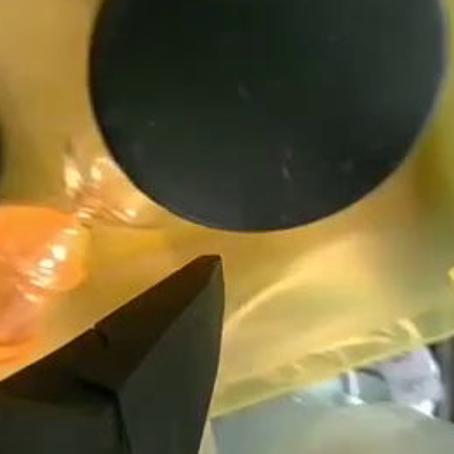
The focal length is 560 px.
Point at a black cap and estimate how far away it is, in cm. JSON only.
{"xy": [268, 58], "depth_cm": 6.7}
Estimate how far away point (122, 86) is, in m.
0.06
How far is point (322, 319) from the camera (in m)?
0.18
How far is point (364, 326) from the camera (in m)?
0.17
